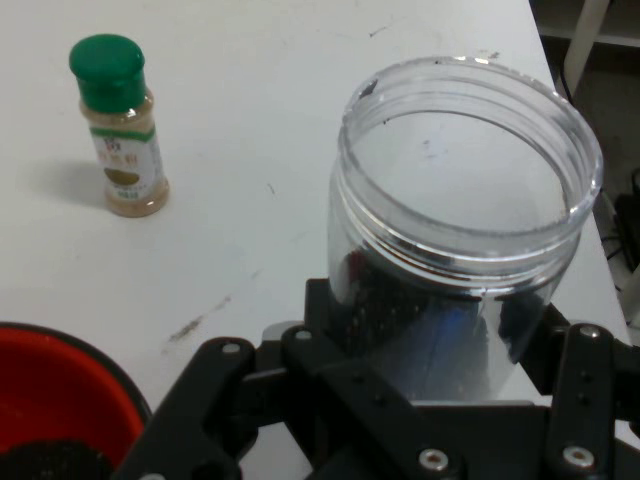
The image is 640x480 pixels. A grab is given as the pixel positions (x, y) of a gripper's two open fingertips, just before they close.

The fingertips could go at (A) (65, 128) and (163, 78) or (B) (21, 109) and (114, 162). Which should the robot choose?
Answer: A

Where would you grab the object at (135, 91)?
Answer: [[57, 112], [172, 93]]

